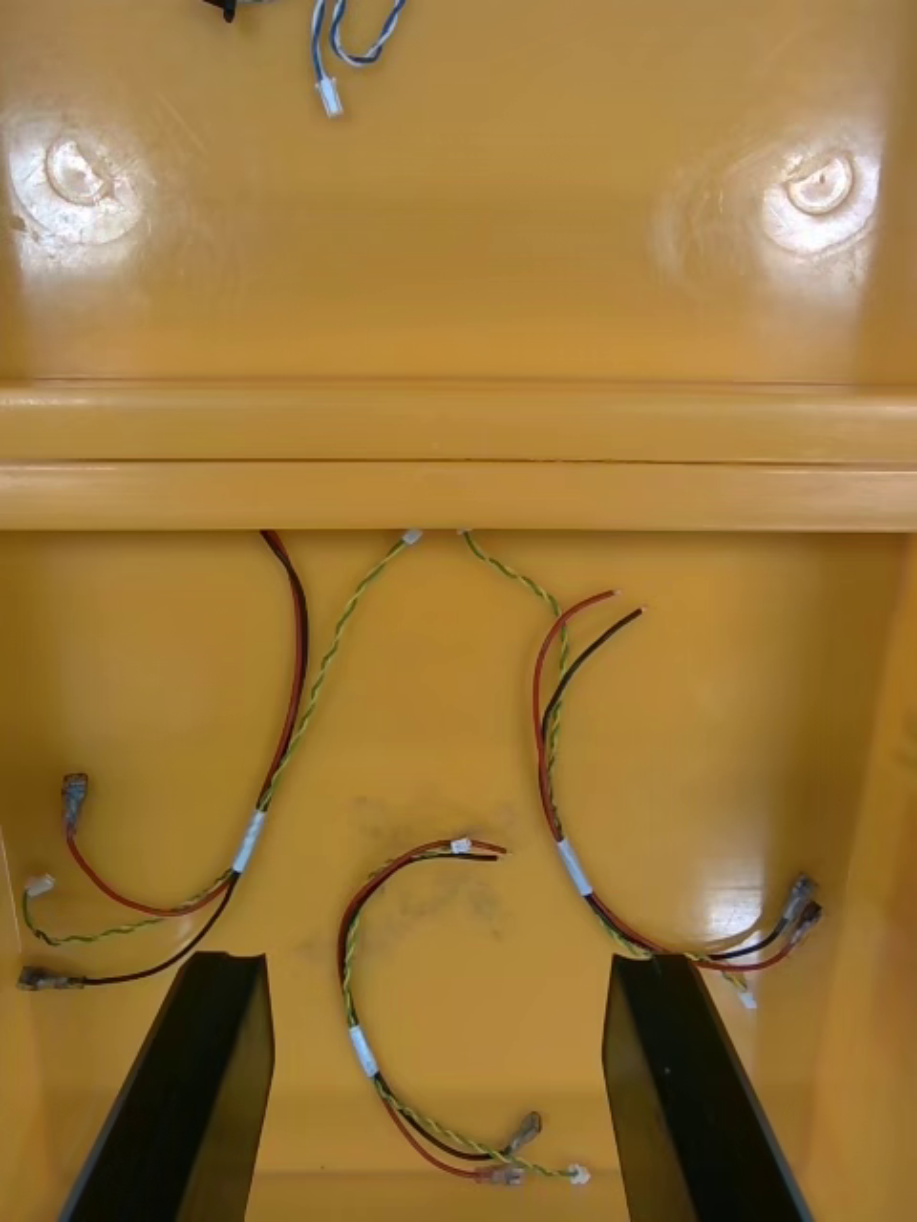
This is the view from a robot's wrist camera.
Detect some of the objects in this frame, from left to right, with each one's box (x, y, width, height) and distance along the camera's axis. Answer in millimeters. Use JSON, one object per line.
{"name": "yellow plastic bin", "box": [0, 0, 917, 1222], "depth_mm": 216}
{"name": "red black wire harness", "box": [19, 531, 290, 458], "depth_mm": 261}
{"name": "blue white twisted cable", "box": [311, 0, 96, 116], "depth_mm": 199}
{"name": "red black wire harness", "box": [336, 838, 252, 346], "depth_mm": 293}
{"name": "red black wire harness", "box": [531, 590, 290, 386], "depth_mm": 268}

